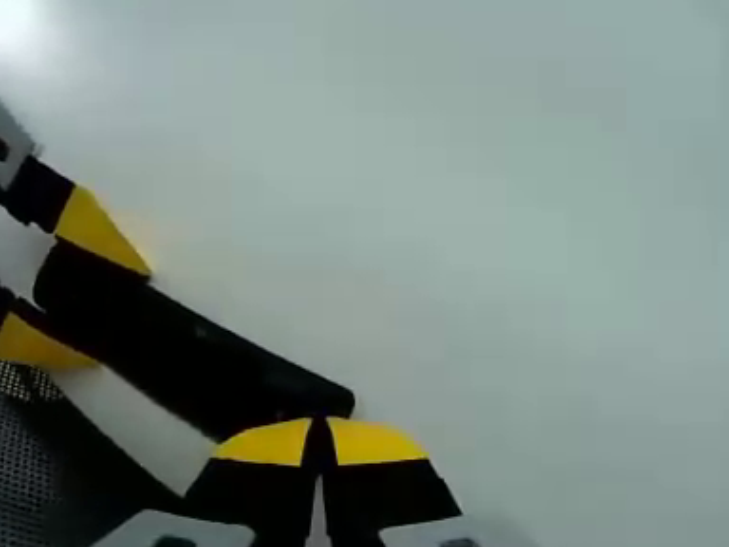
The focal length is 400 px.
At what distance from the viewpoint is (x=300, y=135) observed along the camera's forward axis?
0.555 feet

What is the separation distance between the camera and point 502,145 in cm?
16.7

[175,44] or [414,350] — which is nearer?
[414,350]

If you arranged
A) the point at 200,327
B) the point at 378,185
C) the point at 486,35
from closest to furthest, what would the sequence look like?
the point at 200,327, the point at 378,185, the point at 486,35

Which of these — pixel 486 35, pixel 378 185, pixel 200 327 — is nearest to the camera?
pixel 200 327

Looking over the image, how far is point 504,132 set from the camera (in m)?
0.168

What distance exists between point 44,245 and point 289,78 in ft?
0.505

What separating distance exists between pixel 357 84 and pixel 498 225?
9.3cm

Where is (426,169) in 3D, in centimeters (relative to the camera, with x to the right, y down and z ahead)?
(2.7, -4.3, 16.4)

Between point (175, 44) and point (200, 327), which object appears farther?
point (175, 44)

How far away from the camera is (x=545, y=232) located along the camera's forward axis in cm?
15.6

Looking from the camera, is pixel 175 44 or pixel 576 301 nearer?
pixel 576 301

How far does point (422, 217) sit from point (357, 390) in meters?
0.072

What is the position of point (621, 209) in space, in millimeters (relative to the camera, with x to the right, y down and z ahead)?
(122, -26, 159)

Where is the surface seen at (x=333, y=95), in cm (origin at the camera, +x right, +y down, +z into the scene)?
(-1.4, -8.3, 17.4)

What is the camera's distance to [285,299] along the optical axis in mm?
152

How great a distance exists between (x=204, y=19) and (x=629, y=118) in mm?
254

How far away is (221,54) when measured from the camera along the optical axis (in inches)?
7.23

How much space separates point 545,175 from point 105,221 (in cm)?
18.6

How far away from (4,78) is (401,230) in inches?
13.18

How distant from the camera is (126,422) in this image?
13.7cm

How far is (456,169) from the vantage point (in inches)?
6.45

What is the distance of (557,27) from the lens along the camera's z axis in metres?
0.186
